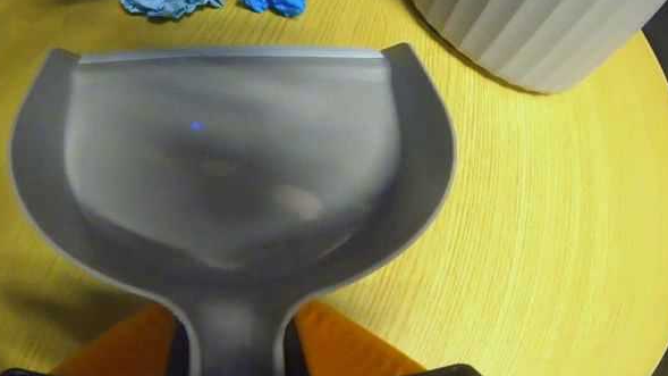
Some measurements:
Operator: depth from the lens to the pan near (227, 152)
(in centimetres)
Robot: 17.8 centimetres
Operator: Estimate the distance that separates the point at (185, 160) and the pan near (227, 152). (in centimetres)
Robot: 2.2 centimetres
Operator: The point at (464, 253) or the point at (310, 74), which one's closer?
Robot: the point at (310, 74)
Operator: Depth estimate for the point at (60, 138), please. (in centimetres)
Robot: 14.9 centimetres
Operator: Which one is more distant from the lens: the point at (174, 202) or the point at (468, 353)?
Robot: the point at (468, 353)
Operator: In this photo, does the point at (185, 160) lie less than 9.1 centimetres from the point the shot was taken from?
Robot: no
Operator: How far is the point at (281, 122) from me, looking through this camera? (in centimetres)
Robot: 18.8 centimetres
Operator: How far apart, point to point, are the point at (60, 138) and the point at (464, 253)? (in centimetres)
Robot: 25.3 centimetres
